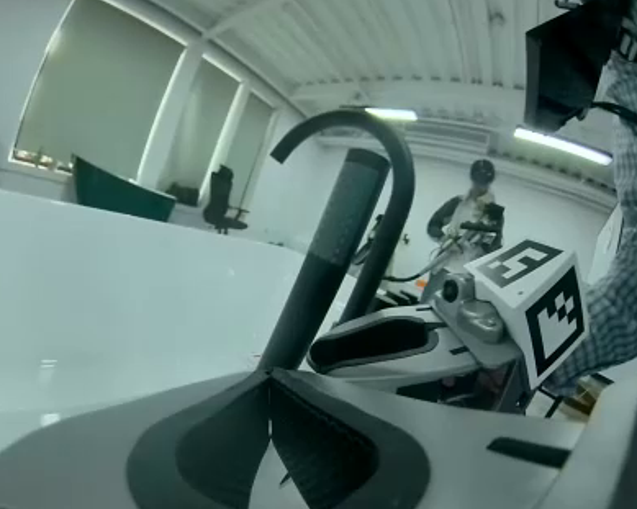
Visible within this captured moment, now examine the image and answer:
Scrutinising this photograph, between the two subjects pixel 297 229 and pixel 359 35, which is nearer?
pixel 359 35

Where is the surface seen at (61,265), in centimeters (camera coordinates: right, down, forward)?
(-67.0, 4.0, 43.8)

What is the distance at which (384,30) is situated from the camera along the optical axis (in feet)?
7.10

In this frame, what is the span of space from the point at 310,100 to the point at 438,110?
212.9 centimetres

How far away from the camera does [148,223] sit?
25.96 inches

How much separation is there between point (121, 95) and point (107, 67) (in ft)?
1.36

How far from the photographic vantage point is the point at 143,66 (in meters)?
2.20

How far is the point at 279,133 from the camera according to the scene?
4.28 m

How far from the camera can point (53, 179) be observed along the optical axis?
177.1 cm

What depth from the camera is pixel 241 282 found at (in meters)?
1.04

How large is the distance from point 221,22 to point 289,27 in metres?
0.88

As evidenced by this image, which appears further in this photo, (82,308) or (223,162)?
(223,162)

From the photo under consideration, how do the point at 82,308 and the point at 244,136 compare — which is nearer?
the point at 82,308

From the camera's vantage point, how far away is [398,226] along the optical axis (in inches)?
11.31

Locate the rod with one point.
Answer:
[328, 262]

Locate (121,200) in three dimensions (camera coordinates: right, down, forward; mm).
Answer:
(-2079, -583, 2084)

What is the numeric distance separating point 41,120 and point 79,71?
0.75 metres

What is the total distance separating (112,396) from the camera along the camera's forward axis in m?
0.51
